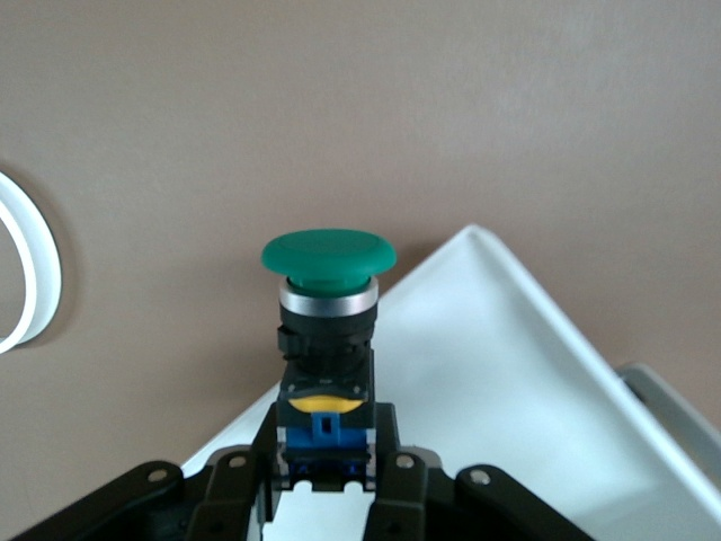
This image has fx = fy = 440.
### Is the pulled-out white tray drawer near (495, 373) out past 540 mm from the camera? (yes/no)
No.

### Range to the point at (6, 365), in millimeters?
364 mm.

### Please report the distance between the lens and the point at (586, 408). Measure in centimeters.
26.6 cm.

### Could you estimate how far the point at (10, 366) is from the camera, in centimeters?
36.3 cm.

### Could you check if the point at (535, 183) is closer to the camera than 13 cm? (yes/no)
No.

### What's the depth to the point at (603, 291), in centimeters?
26.6 cm.

